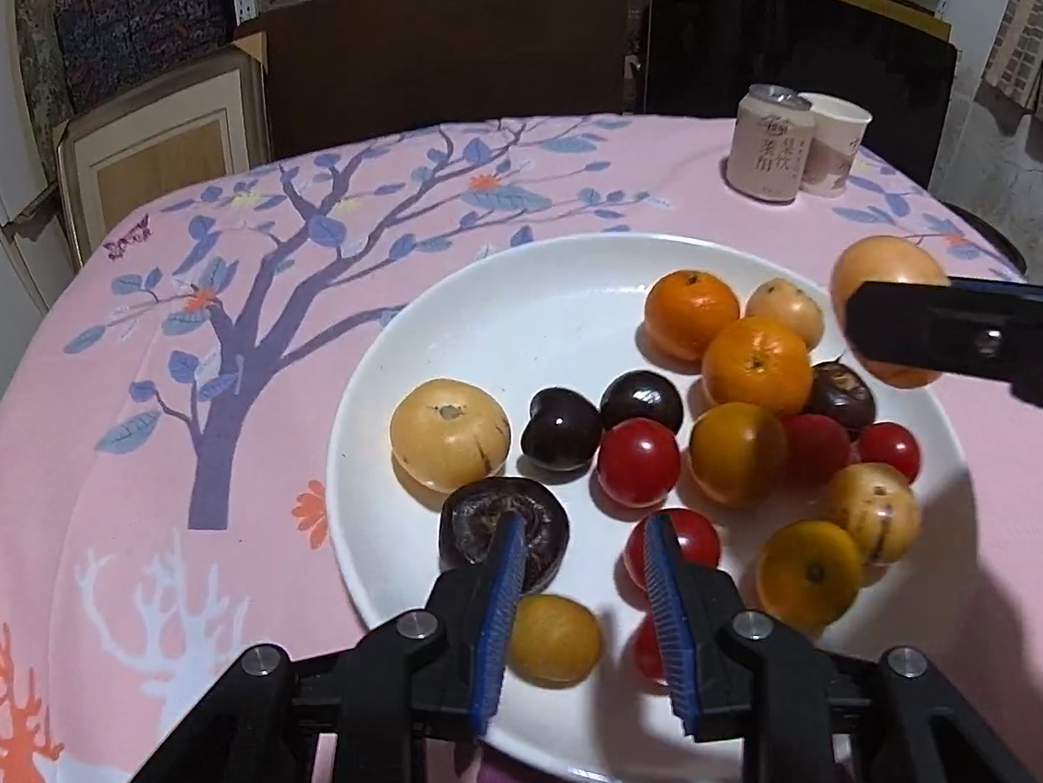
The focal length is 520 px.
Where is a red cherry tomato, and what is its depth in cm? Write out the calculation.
Location: (639, 451)
Endpoints: (638, 418), (638, 507)
Apparent size = 507 - 418 = 89 px
Physical size: about 3.1 cm
Distance = focal length * physical size / apparent size = 520 * 3.1 / 89 = 18.1 cm
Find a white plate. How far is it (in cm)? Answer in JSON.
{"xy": [531, 318], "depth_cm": 25.1}
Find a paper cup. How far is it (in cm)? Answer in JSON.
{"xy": [840, 123], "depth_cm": 35.4}
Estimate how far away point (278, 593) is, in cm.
16.3
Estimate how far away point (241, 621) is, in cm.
15.3
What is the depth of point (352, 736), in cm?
5.1
